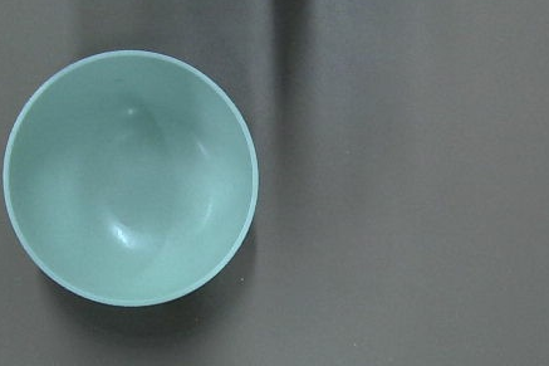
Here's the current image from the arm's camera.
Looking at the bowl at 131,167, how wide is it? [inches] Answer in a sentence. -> To fit around the bowl at 131,167, the fingers should spread 5.3 inches.
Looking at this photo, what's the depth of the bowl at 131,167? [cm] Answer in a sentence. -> The z-distance from the camera to the bowl at 131,167 is 36.2 centimeters.
